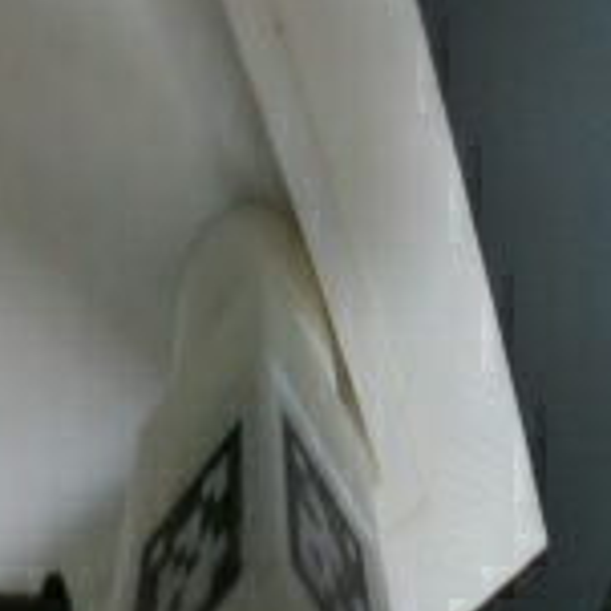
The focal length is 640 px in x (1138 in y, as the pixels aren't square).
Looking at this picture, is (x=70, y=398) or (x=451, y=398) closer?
(x=451, y=398)

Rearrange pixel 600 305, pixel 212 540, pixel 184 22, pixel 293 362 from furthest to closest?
pixel 600 305 > pixel 184 22 > pixel 293 362 > pixel 212 540

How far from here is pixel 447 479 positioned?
0.422 feet

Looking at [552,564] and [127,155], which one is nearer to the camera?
[127,155]

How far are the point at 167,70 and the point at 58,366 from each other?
0.152 ft

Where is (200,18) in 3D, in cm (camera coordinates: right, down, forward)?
(-2.1, -3.3, 12.8)

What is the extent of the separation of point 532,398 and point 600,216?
0.029 meters

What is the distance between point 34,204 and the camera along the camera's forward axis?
134 millimetres

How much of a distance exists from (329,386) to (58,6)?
6.8 cm

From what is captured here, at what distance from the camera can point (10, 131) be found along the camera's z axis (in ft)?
0.426

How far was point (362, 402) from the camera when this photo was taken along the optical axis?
0.402ft

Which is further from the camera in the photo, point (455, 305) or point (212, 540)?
point (455, 305)

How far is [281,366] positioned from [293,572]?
0.092ft

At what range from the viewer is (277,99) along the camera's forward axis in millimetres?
107

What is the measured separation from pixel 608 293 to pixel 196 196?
99 mm

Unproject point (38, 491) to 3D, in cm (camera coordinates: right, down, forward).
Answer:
(-6.3, 2.5, 15.1)

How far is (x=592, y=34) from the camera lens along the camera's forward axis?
0.458ft

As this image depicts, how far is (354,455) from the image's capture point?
0.114 m

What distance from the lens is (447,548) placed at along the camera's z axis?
13.3 centimetres

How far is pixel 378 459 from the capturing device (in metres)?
0.126

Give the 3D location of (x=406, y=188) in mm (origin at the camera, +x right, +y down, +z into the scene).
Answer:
(18, -12, 113)

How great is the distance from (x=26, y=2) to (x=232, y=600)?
86 mm

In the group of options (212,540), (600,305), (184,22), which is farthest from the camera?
(600,305)
